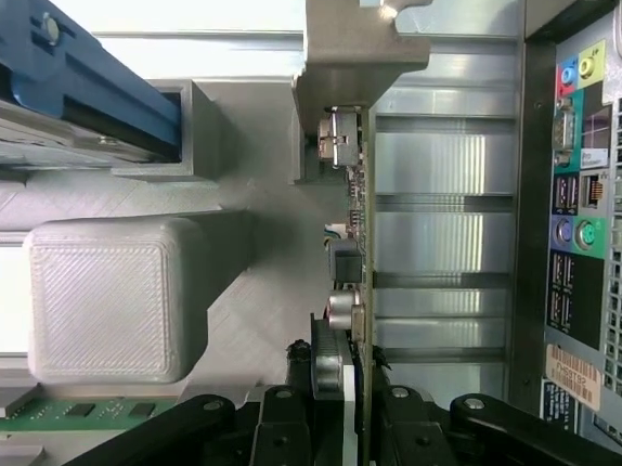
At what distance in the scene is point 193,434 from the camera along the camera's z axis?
9.1 cm

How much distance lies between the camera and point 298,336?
216mm

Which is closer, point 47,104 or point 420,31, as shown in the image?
point 47,104

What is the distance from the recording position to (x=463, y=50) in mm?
210

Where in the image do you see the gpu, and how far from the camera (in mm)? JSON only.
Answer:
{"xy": [367, 237], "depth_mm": 116}

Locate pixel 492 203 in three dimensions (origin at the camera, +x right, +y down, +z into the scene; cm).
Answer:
(9.2, -1.5, 21.5)

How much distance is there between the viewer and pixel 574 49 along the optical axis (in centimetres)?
18.1

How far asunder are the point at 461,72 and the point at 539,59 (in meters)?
0.035

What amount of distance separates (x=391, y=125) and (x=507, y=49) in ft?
0.226

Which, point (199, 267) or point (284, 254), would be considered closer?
point (199, 267)

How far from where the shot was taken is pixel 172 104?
6.47 inches

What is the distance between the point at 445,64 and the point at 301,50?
2.84 inches

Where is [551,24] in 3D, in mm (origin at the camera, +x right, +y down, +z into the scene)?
(102, -89, 178)

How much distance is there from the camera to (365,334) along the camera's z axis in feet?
0.393

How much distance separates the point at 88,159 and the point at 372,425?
0.139 m

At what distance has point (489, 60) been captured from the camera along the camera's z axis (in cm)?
21.0

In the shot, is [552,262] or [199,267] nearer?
[199,267]

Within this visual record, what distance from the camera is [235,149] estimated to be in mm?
208
